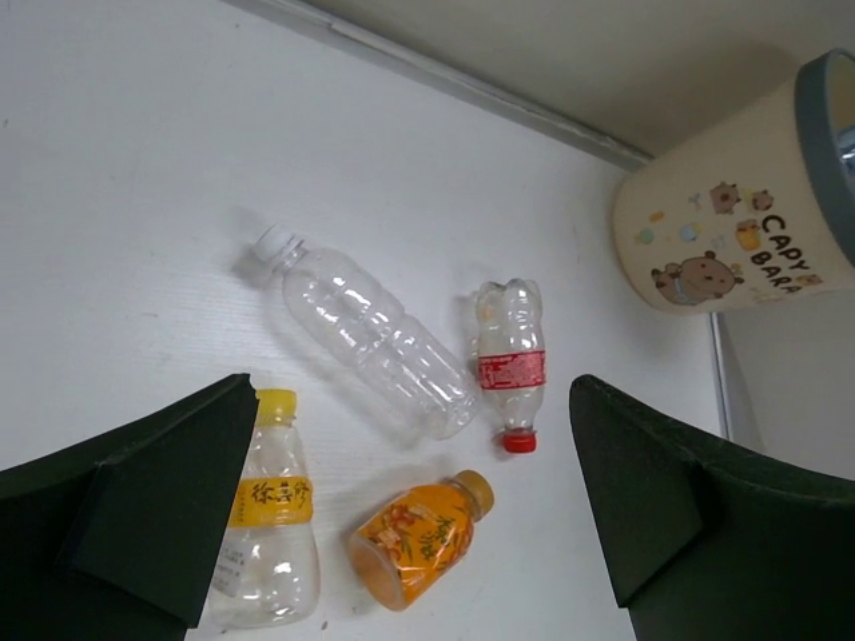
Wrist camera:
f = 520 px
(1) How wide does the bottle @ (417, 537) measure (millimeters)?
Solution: Close to 62 mm.
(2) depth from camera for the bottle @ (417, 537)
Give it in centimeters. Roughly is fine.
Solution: 37 cm, roughly.
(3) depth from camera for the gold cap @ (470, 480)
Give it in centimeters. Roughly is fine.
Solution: Its depth is about 43 cm.
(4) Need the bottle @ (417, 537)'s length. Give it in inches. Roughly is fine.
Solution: around 5 in
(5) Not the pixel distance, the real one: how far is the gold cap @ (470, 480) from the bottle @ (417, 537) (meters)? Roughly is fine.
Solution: About 0.07 m, straight-line.
